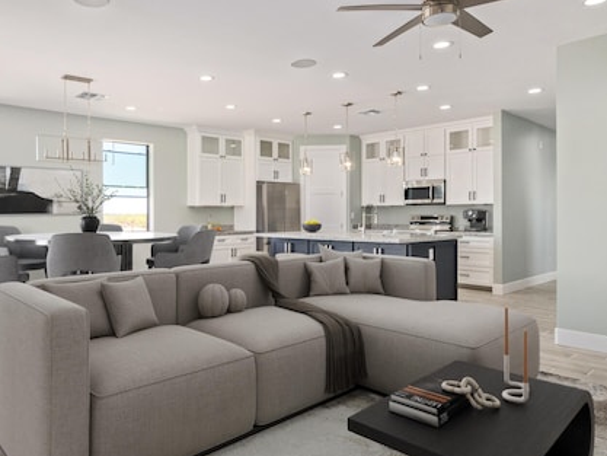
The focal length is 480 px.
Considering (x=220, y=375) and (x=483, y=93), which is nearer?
(x=220, y=375)

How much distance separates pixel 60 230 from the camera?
621 centimetres

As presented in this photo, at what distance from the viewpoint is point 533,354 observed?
3256 millimetres

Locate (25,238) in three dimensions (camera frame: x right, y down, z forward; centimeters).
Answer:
(-273, 10, 440)

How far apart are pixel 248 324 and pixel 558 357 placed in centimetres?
269

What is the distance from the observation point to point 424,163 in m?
8.13

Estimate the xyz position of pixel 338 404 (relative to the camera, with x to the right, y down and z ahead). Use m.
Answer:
(0.19, 1.02, 2.87)

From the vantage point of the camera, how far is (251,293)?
3.34 meters

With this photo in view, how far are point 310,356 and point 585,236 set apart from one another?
297 cm

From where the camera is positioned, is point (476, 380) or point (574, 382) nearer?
point (476, 380)

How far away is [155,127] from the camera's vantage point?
728cm

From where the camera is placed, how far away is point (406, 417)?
1793 millimetres

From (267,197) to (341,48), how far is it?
14.4 ft

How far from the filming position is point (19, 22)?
10.5 ft

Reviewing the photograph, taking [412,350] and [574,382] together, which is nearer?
[412,350]

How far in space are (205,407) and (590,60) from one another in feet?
13.7

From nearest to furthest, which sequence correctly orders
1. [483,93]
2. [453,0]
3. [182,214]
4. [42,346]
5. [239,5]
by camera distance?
[42,346] → [453,0] → [239,5] → [483,93] → [182,214]

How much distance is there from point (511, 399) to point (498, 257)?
558 centimetres

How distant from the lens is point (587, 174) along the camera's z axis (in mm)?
4364

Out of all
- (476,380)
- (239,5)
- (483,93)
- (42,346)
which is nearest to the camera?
(42,346)

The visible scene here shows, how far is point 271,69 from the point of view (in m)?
4.63

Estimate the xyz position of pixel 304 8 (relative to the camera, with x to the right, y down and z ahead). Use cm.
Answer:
(0, -151, 323)

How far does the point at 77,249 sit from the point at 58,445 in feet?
8.20
